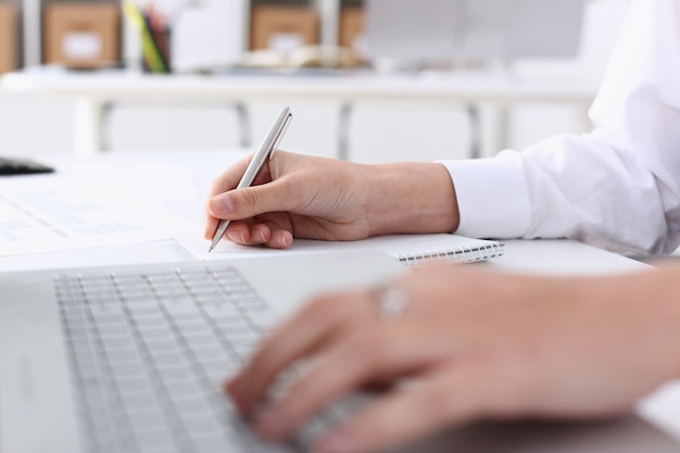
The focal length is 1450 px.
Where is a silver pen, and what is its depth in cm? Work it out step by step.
Location: (259, 162)
Edge pixels: (209, 251), (289, 108)
Span in the image = sqrt((289 - 209)^2 + (251 - 108)^2) = 164 px
Actual span: about 12.7 cm
Distance from the camera = focal length * actual span / span in the image = 1450 * 12.7 / 164 = 112.3 cm
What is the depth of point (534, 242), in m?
1.175
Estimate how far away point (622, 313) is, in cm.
77.5
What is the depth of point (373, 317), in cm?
73.5
